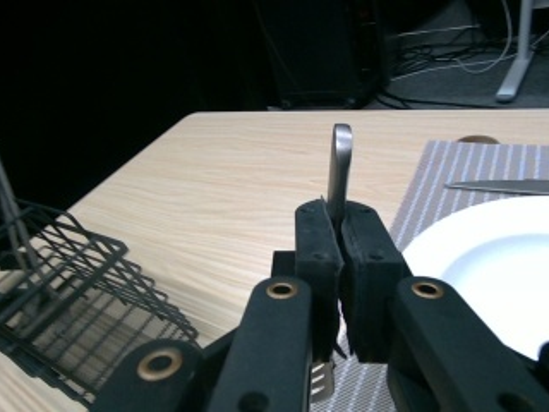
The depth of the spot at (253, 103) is 1790 mm.
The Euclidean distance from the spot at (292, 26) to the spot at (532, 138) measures 1534 mm.
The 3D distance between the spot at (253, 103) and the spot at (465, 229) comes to 1611 mm.
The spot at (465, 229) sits 280 mm from the camera.
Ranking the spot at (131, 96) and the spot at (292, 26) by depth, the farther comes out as the spot at (292, 26).
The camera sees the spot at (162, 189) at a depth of 560 mm.
